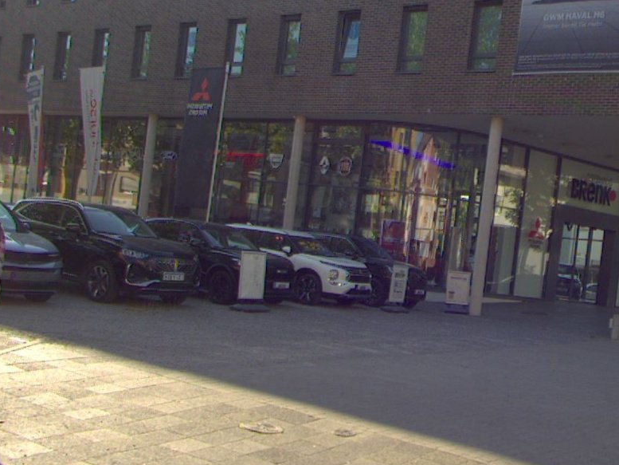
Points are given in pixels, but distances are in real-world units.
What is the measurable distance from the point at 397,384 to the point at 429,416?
1.70 m

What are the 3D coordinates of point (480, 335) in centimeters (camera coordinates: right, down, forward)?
(371, 214, 1664)

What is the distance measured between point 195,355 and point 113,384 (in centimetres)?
218

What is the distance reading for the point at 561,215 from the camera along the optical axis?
27.1 meters

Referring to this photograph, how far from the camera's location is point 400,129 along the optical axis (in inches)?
1104

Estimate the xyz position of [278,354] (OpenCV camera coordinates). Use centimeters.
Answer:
(-39, 160, 1078)

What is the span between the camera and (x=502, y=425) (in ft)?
24.4

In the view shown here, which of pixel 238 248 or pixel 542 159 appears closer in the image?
pixel 238 248

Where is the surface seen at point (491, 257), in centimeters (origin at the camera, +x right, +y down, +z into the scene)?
(626, 80, 2640)

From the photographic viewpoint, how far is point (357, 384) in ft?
29.4

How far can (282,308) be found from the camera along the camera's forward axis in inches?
712

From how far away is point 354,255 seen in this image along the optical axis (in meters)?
21.6

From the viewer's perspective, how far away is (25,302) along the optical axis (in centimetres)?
1420

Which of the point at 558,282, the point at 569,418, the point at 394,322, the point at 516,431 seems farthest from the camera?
the point at 558,282

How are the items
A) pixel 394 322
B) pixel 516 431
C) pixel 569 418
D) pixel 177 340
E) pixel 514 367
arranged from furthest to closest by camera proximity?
pixel 394 322
pixel 514 367
pixel 177 340
pixel 569 418
pixel 516 431

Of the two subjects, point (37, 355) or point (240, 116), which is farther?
point (240, 116)

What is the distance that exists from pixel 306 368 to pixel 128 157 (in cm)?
2516

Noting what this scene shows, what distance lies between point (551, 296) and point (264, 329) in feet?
53.5

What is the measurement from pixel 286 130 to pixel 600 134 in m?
13.9

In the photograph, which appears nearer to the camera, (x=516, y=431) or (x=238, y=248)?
(x=516, y=431)

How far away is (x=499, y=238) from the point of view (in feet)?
86.5

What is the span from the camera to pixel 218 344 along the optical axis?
11241 mm

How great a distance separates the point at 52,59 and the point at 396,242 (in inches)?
713
